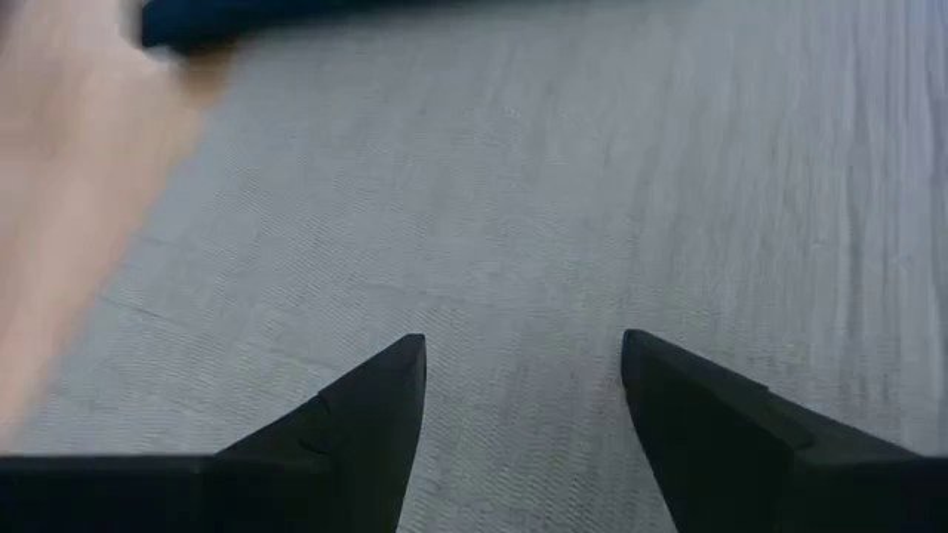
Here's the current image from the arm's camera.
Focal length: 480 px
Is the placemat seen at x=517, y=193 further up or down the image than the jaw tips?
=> Up.
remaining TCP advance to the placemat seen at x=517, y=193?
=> 5.0 centimeters.
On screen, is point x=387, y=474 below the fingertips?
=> Yes.
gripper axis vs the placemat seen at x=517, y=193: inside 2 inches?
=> Yes.
